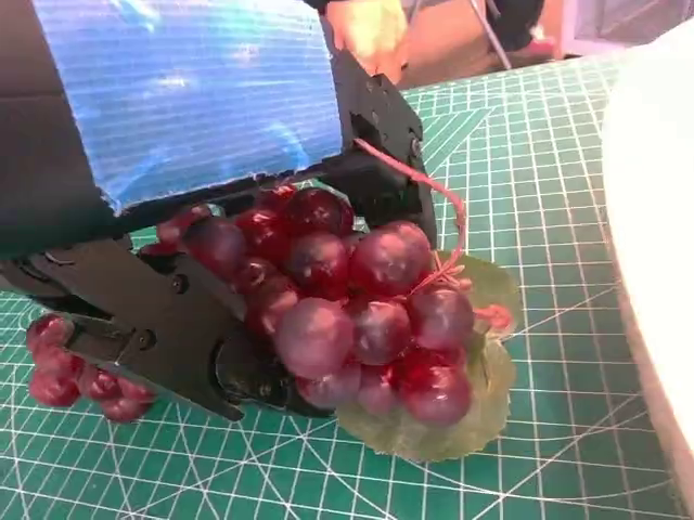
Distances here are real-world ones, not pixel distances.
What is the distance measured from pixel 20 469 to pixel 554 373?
203 millimetres

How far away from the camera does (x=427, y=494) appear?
4.63 inches

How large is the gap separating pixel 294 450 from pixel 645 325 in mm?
107

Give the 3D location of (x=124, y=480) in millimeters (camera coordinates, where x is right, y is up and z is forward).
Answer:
(-78, -77, 149)

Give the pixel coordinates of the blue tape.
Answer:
(195,98)

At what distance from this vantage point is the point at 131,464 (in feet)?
0.501

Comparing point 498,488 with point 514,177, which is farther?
point 514,177

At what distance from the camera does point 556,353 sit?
0.135m

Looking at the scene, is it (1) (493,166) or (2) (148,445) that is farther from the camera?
(1) (493,166)

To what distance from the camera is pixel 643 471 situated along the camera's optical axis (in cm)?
10.7

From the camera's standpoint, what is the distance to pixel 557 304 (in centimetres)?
14.8

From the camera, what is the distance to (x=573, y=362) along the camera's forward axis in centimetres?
13.2

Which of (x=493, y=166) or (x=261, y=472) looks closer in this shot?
(x=261, y=472)

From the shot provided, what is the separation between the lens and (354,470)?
12.9 cm

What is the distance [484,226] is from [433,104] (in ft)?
0.422

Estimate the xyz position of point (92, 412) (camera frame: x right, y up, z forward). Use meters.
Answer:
(-0.105, -0.062, 0.176)

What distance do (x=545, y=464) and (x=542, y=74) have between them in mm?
243

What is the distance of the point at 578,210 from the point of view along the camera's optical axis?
0.176 meters
